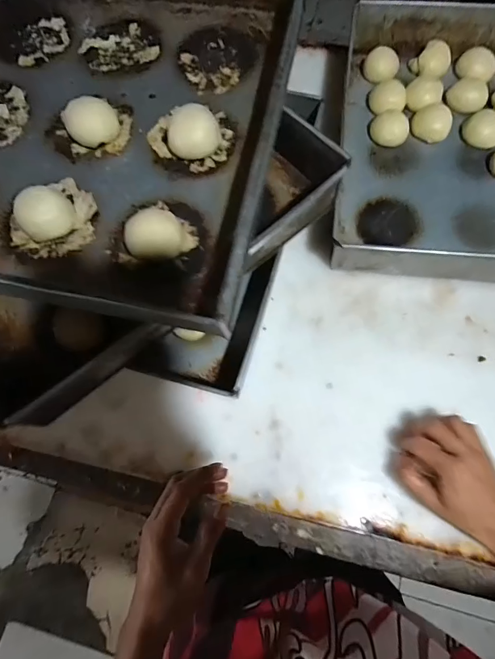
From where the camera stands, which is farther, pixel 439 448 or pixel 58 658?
pixel 58 658

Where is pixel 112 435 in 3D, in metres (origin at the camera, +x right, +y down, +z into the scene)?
(-0.161, 0.127, 0.432)

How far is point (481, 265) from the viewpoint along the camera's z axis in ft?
1.510

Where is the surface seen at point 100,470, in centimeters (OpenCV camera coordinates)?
(-17.2, 16.6, 42.4)

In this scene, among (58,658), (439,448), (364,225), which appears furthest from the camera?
(58,658)

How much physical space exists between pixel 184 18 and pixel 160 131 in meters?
0.168

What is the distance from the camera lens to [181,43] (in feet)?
1.371

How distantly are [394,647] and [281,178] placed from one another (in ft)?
1.561

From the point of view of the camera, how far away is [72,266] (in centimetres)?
33.0

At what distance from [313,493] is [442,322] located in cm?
26.5

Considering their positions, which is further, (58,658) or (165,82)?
(58,658)

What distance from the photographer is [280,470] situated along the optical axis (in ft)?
1.362

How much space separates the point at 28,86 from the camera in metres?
0.408

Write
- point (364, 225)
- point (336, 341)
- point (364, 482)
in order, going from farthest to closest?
point (364, 225) → point (336, 341) → point (364, 482)

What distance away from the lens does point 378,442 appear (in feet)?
1.387

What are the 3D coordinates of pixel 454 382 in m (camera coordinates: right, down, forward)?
(0.249, 0.064, 0.437)

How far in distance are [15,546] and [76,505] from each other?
243 mm

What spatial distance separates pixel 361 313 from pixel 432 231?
0.160 m

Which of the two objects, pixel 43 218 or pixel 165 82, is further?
pixel 165 82

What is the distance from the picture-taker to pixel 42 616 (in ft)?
3.843

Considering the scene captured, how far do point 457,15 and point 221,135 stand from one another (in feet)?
1.489

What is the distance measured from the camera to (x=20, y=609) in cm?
116.1

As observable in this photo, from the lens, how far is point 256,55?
40.5 cm
